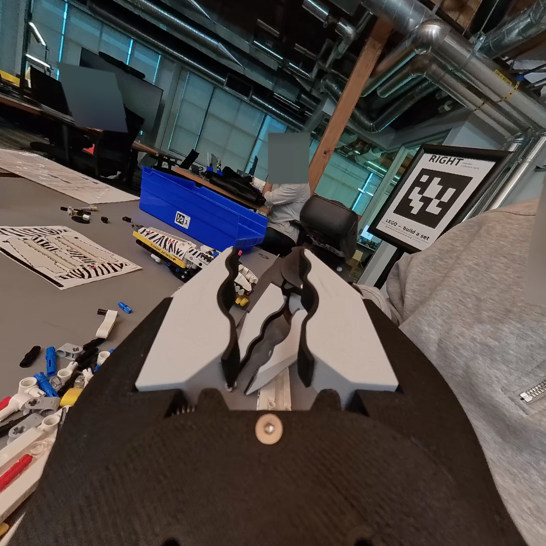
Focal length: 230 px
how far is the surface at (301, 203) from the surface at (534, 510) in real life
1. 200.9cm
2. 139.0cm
1. 200.9cm

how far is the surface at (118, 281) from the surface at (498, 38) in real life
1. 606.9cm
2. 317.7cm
2. 317.7cm

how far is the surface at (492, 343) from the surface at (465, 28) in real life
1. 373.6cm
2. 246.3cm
1. 373.6cm

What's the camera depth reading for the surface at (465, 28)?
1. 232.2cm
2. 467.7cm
1. 232.2cm

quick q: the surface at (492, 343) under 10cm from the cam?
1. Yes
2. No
2. No

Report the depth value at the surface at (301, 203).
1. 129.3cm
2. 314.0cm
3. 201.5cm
3. 201.5cm

